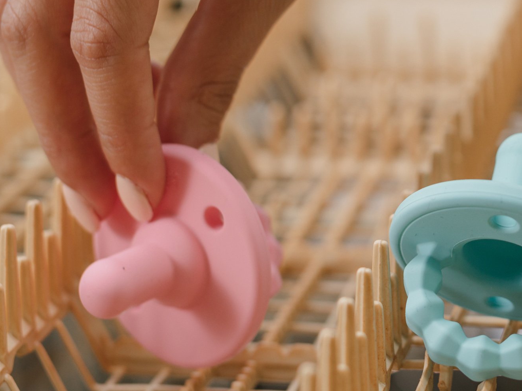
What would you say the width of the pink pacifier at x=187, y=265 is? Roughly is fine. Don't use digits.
forty-one millimetres
